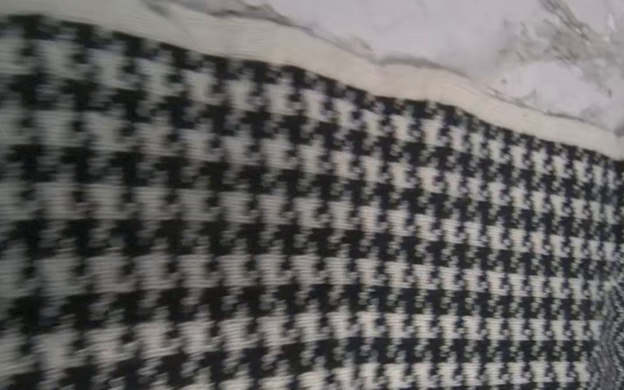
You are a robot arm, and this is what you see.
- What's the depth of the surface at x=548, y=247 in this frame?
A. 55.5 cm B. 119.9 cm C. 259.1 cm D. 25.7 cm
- D. 25.7 cm
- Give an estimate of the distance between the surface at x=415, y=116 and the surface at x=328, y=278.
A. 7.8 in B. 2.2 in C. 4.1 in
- C. 4.1 in
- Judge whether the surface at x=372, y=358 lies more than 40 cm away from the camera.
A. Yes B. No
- B. No
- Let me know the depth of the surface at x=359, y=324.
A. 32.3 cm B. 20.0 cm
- B. 20.0 cm
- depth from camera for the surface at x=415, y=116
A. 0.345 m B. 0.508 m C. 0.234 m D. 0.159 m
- C. 0.234 m
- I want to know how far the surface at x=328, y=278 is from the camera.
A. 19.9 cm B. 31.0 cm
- A. 19.9 cm
